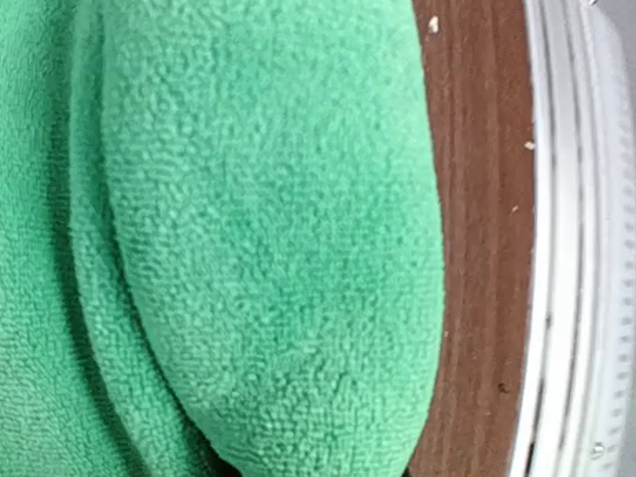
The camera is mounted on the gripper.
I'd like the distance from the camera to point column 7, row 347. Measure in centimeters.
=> 7.2 cm
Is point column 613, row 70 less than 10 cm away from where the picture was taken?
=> nope
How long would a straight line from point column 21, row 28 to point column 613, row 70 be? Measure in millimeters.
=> 322 mm
